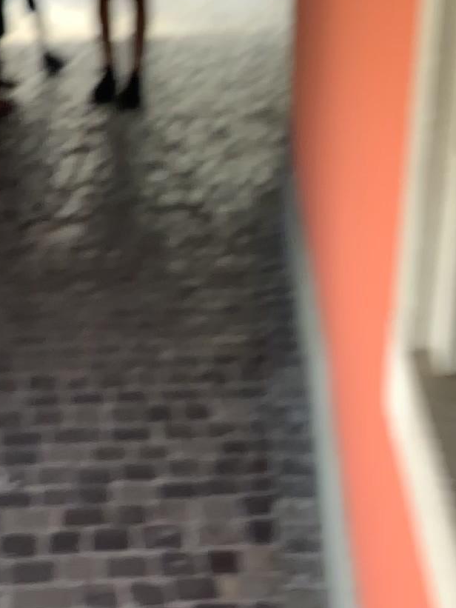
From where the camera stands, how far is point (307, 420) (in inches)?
119

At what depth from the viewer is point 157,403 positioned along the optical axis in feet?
10.2

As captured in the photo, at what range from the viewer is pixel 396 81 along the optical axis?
65.8 inches

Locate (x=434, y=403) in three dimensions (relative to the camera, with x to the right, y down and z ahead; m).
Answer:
(0.22, 0.11, 1.29)

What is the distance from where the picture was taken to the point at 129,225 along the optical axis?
4335 millimetres

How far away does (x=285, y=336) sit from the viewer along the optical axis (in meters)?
3.48

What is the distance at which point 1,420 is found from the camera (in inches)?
118

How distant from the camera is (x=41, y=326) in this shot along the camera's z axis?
3519 millimetres

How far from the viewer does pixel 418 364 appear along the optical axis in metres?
1.35

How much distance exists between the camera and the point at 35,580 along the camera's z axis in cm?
241

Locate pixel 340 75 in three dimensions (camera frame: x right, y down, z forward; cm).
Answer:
(25, -51, 271)
